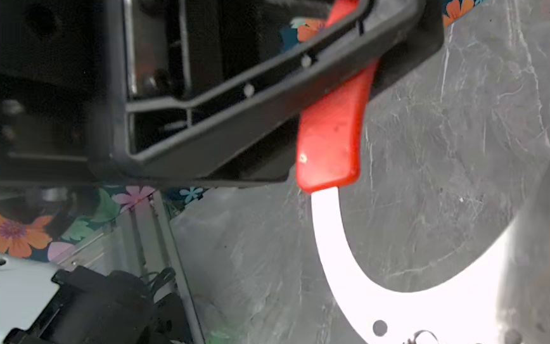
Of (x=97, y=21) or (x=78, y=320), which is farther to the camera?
(x=78, y=320)

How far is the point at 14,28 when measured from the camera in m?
0.12

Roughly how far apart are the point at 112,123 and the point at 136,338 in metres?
0.33

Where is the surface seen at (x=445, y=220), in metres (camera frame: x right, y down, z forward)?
(0.185, 0.050, 0.439)

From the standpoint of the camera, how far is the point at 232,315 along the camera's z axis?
0.51 meters

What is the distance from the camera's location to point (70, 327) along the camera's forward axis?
395mm

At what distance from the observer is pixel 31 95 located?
0.12 m

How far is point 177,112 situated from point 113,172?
0.071ft

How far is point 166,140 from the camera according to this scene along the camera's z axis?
0.12 metres

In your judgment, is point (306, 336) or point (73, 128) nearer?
point (73, 128)

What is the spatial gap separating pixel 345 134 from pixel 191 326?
459mm

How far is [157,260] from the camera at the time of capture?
64.1 centimetres

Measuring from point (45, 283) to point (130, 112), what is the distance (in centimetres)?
32.7

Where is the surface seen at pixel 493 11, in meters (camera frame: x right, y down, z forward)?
(0.372, -0.265, 0.662)

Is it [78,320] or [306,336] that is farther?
[306,336]

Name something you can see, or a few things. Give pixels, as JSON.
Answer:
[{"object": "keyring", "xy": [438, 319]}]

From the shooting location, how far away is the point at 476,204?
430mm

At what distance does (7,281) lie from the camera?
1.316 ft
